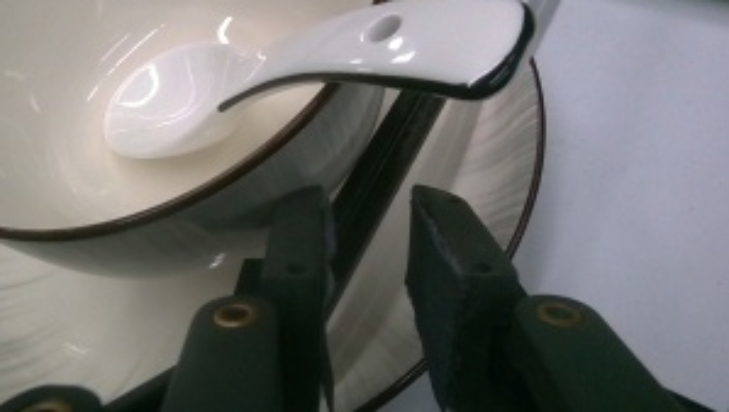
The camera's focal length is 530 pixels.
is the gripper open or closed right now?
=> the gripper is open, with a gap between its two jaws.
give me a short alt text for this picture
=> gripper over a place setting
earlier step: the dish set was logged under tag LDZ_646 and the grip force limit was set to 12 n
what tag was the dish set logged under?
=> LDZ_646
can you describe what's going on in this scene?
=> a dark two-jaw gripper is reaching over some tableware on a pale surface. a white bowl with a dark rim holds a white spoon with a black edge, and a plate with a matching rim sits beneath it. a dark stick-like utensil lies beside the bowl.
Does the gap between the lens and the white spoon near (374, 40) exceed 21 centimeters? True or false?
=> false
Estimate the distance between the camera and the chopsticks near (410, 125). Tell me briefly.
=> About 12.8 centimeters from the camera.
